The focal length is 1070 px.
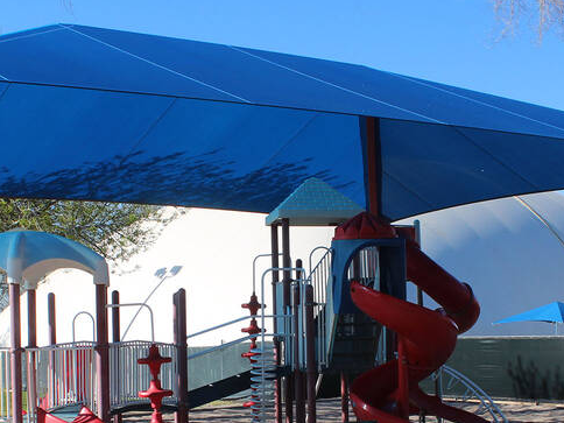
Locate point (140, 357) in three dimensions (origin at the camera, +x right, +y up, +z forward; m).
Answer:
(-1.68, -1.73, 12.57)

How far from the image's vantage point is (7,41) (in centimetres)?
921

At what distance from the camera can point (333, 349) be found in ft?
42.6

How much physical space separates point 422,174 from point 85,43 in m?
8.94

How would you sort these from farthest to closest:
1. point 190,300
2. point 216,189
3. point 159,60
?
point 190,300 > point 216,189 > point 159,60

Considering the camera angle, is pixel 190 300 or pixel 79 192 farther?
pixel 190 300

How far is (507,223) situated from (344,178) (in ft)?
65.2

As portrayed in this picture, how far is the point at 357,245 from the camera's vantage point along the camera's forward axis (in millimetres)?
12994

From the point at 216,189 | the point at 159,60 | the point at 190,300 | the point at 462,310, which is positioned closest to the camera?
the point at 159,60

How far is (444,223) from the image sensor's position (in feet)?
117

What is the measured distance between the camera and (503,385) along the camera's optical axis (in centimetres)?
2246

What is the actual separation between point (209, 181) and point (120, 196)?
1447mm

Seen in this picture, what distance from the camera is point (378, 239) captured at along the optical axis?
13.1 metres

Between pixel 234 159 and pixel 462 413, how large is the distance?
17.0 feet

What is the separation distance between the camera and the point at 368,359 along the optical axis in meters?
13.2

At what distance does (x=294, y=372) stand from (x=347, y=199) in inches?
105

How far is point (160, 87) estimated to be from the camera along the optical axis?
27.8 ft

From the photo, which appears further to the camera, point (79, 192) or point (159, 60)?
point (79, 192)

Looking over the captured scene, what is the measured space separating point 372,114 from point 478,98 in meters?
4.12

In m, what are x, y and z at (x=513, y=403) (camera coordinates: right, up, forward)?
(4.72, -3.92, 21.66)

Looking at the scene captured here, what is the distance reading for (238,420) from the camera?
19.1m

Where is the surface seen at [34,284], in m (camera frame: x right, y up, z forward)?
(-3.47, -1.03, 14.90)
